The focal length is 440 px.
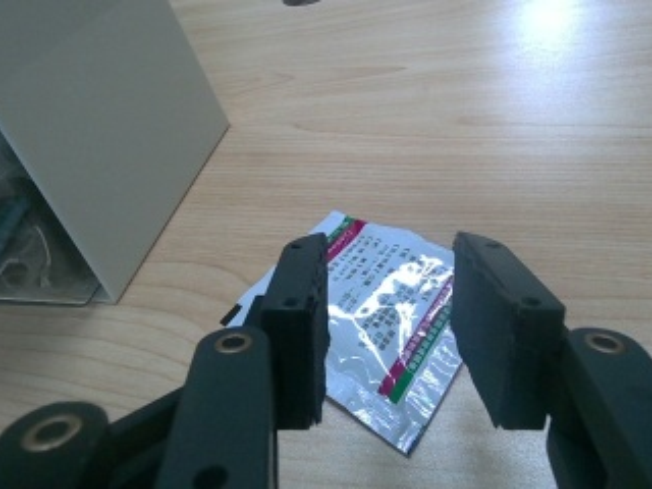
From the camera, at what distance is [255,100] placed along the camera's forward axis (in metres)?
0.28

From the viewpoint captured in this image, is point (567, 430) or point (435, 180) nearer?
point (567, 430)

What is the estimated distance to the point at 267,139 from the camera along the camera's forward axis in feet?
0.83

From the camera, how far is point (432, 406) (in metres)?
0.14

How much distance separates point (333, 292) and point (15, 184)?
0.12 m

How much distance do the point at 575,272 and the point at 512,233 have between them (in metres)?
0.03

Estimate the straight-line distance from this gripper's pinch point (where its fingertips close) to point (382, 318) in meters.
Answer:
0.05

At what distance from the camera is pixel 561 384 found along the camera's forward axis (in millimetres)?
66

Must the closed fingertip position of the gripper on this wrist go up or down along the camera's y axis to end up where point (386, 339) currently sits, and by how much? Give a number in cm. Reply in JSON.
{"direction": "down", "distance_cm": 2.6}

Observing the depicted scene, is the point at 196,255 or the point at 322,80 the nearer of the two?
the point at 196,255

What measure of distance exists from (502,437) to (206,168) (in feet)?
0.64

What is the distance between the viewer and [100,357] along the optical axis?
186mm

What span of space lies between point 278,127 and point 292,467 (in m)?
0.18

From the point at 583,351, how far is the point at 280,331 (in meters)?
0.04

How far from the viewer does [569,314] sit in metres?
0.14

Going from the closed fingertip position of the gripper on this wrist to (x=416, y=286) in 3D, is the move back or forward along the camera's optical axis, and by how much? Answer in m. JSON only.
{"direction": "forward", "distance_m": 0.047}

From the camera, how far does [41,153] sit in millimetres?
166

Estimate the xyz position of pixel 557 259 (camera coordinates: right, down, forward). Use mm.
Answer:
(85, 6, 158)

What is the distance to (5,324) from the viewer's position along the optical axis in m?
0.21

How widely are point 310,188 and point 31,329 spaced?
14.1 centimetres

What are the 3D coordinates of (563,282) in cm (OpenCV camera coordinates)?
(8.5, 1.3, 15.2)

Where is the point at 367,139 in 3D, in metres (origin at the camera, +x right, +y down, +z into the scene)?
(0.022, -0.054, 0.229)

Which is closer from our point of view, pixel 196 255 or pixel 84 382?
pixel 84 382

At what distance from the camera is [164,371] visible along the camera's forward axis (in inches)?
6.83

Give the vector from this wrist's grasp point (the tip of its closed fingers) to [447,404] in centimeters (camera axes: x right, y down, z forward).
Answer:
(2.2, 4.4, 2.6)

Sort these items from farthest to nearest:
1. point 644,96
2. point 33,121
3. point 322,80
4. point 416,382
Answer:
point 322,80 → point 644,96 → point 33,121 → point 416,382

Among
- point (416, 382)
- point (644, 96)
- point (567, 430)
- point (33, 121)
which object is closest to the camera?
point (567, 430)
